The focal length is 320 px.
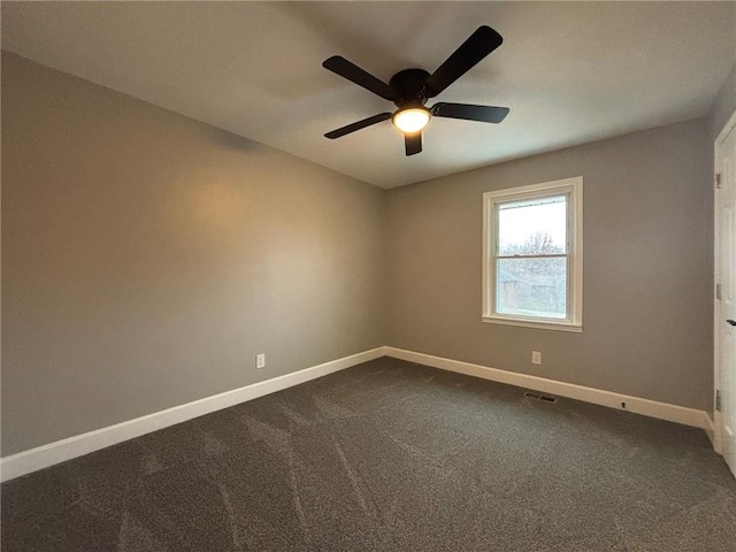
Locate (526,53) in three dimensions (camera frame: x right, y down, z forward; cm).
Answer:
(92, -129, 186)

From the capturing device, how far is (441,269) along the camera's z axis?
412 centimetres

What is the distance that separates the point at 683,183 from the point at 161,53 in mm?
3897

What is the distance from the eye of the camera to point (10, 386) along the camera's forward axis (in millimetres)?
1941

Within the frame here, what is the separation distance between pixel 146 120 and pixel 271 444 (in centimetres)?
262

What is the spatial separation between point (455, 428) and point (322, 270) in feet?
7.24

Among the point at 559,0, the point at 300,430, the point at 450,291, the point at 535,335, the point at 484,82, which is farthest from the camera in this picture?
the point at 450,291

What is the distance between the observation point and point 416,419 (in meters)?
2.71

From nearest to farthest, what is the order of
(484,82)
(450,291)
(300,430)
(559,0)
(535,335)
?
(559,0)
(484,82)
(300,430)
(535,335)
(450,291)

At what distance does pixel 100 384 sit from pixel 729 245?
4306 millimetres

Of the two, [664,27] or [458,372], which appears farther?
[458,372]

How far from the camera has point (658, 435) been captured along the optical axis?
7.86 feet

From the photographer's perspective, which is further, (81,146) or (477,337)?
(477,337)

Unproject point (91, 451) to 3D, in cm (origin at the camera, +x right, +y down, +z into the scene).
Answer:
(-190, 121, 221)

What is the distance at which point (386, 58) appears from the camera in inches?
75.9

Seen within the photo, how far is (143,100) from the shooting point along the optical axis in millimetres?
2447

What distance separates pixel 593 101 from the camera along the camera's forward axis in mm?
2324

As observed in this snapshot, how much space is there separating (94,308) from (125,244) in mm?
498

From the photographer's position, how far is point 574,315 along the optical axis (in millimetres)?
3127

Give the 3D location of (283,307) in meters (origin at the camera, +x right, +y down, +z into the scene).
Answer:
(-0.91, 0.34, 3.45)

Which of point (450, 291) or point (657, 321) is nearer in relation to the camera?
point (657, 321)

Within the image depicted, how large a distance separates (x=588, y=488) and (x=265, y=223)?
323cm

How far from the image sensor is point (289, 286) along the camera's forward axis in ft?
11.5
